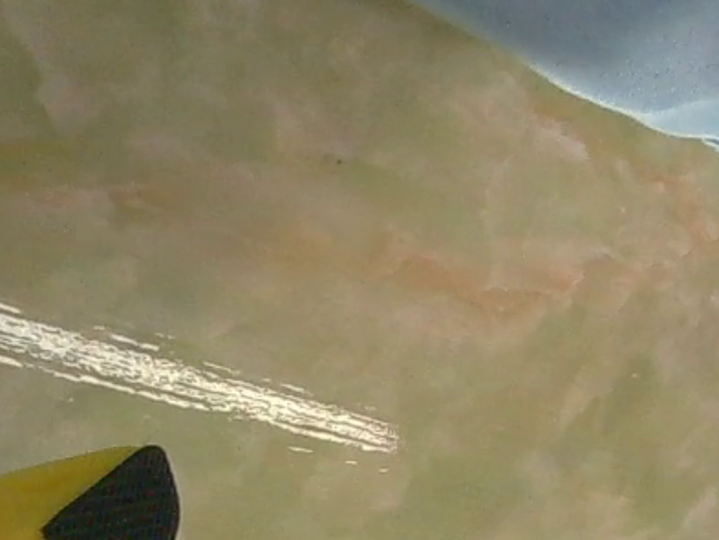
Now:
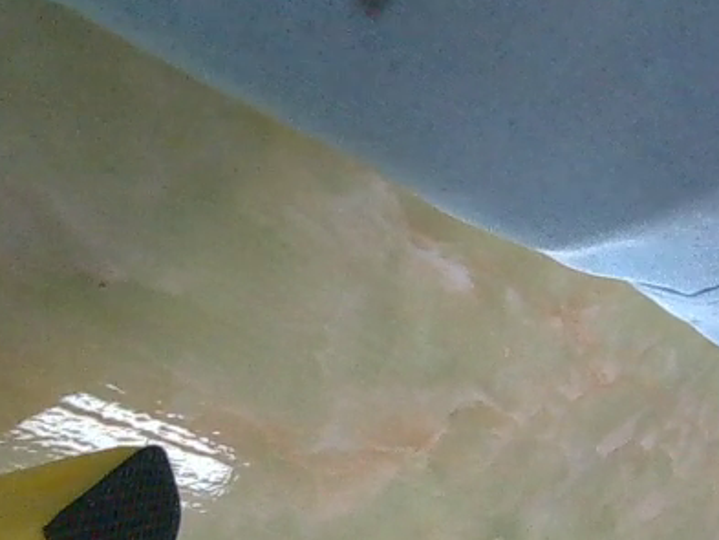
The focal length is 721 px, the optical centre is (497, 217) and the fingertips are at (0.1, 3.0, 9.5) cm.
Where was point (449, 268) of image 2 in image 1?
[569, 143]
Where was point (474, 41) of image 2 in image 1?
out of view
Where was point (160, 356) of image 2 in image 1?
[377, 214]
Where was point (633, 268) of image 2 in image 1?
[707, 125]
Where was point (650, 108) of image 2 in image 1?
out of view
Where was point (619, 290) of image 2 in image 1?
[709, 158]
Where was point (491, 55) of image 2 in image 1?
out of view
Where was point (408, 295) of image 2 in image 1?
[541, 166]
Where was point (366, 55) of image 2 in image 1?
out of view
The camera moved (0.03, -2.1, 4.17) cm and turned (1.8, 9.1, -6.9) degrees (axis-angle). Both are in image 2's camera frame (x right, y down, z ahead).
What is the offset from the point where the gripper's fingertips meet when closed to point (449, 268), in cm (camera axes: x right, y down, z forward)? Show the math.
Same point in image 1: (569, 143)
Lens distortion: small
Without the rotation = (569, 143) rotated by (-1.8, -9.1, 6.9) degrees = (461, 168)
Shift in y = 168 - 268 = -100 px
Pixels from centre = 168 - 217 = -49 px
Depth = (focal length * move down - pixels from centre * move ahead) / shift = (721 * (-2.1) - (-49) * 4.17) / (-100) = (-1514.1 - (-204.33)) / (-100) = -1309.77 / (-100) = 13.1 cm
Right of the camera = (x - centre x) * depth / focal length = (449 - 497) * 13.1 / 721 = -0.9 cm
Down from the camera = (y - centre y) * depth / focal length = (268 - 217) * 13.1 / 721 = 0.9 cm
Offset = (right, down, depth) - fingertips = (-0.9, 0.9, 13.1) - (0.1, 3.0, 9.5) = (-1.0, -2.1, 3.6) cm
Would closing now pinch that exact spot? no
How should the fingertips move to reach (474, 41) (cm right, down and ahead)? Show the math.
Same point in image 1: out of view, so can't triangulate
Estimated depth ~ 10.1 cm
Right of the camera = (x - centre x) * depth / focal length = (474 - 497) * 10.1 / 721 = -0.3 cm
Down from the camera = (y - centre y) * depth / focal length = (41 - 217) * 10.1 / 721 = -2.5 cm
Offset = (right, down, depth) - fingertips = (-0.3, -2.5, 10.1) - (0.1, 3.0, 9.5) = (-0.4, -5.5, 0.6) cm
Would closing now pinch that exact spot? no
